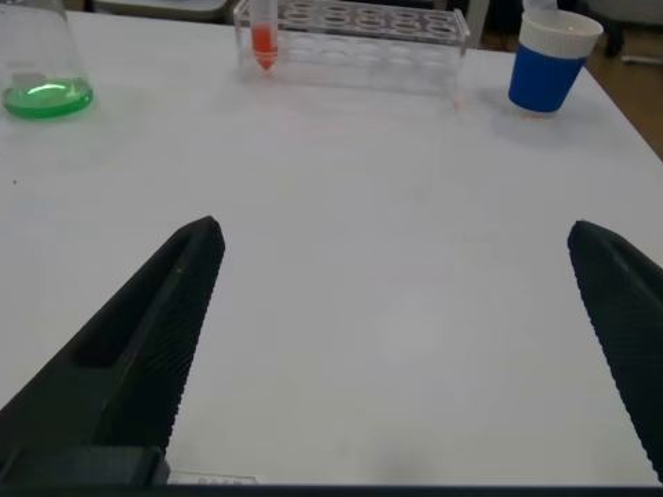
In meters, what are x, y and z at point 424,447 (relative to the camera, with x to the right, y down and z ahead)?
(0.047, 0.100, 0.221)

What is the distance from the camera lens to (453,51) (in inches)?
19.30

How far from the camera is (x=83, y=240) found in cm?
31.6

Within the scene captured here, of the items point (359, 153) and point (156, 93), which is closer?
point (359, 153)

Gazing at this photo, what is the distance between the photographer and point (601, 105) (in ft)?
1.65

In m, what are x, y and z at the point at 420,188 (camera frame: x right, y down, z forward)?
(0.076, -0.051, 0.375)

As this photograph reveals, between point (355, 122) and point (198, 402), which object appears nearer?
point (198, 402)

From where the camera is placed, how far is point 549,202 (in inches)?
14.48

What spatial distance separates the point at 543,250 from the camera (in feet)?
1.07

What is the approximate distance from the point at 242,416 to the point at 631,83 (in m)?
2.92

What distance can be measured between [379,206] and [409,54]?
23.1 cm

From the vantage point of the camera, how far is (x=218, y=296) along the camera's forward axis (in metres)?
0.29

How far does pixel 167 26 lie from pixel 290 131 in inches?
12.23

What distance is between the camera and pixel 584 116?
481mm

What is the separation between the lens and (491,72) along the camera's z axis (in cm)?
55.6

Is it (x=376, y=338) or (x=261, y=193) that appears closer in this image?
(x=376, y=338)

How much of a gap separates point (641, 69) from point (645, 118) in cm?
69.3
